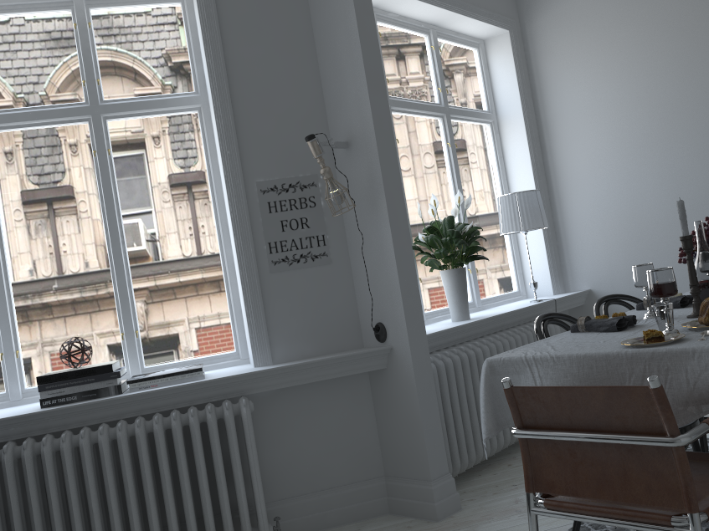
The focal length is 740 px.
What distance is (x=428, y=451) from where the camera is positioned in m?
3.51

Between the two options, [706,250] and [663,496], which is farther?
[706,250]

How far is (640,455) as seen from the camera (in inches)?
71.3

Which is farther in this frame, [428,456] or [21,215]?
[21,215]

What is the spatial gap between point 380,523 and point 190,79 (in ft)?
8.18

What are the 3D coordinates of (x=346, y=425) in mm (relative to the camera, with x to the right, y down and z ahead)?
(-37, 796, 3706)

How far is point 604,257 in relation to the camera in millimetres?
5513

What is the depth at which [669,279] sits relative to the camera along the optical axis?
2261 mm

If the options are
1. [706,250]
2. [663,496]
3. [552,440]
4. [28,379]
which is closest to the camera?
[663,496]

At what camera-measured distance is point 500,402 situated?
2.46 meters

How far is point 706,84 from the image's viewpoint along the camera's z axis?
5.15 meters

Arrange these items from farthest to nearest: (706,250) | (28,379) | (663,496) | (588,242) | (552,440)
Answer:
(588,242) > (28,379) > (706,250) > (552,440) > (663,496)

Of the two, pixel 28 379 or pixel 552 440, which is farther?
pixel 28 379

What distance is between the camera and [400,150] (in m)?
4.76

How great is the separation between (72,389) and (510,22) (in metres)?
4.07

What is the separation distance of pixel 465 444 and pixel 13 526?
85.3 inches

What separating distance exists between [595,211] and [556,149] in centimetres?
57

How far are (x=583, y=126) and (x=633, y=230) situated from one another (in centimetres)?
86

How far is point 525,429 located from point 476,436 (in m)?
2.09

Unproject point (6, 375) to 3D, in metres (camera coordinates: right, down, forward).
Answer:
(-1.71, 0.54, 3.71)

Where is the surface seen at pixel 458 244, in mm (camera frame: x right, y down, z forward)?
(602, -121, 4284)

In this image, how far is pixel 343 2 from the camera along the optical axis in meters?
3.60

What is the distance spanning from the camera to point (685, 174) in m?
5.25
